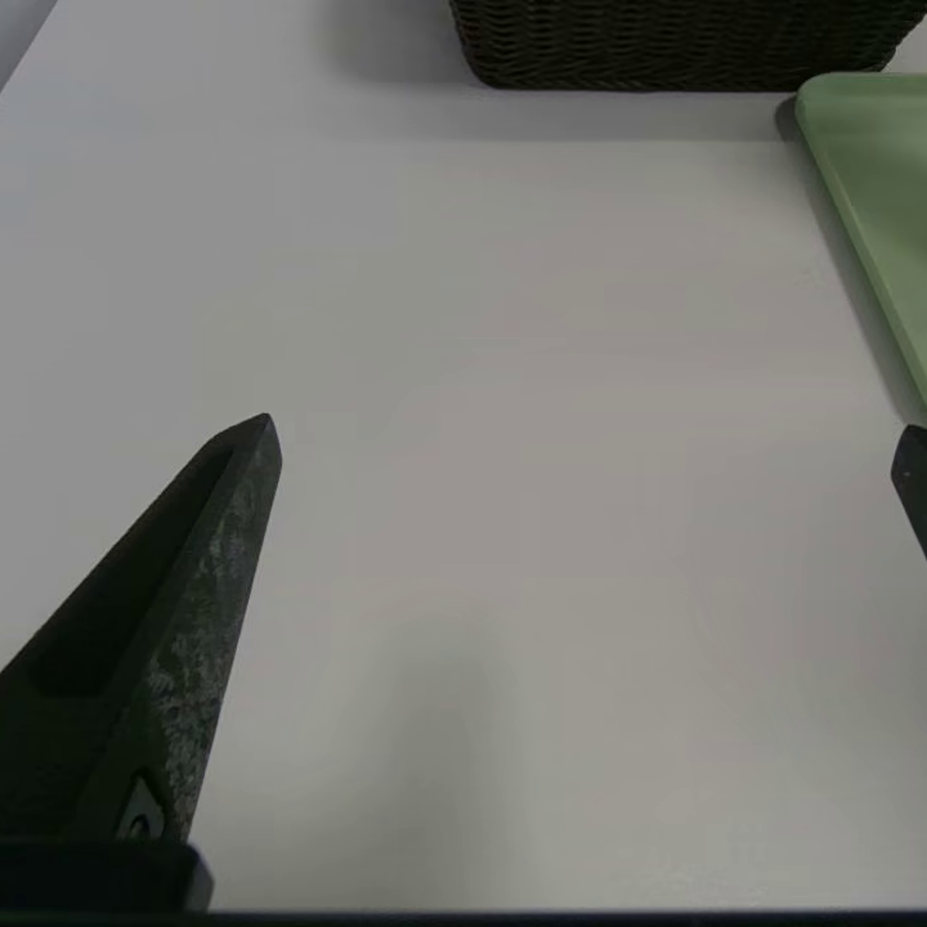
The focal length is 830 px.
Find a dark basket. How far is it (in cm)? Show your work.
Position in the image: (541, 43)
Opposite edges: (462, 45), (896, 45)
Apparent size = 896 - 462 = 434 px
Physical size ≈ 23.2 cm
Depth = focal length · physical size / apparent size = 830 · 23.2 / 434 = 44.4 cm
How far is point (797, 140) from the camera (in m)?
0.437
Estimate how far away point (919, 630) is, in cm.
26.7
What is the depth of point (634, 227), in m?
0.389
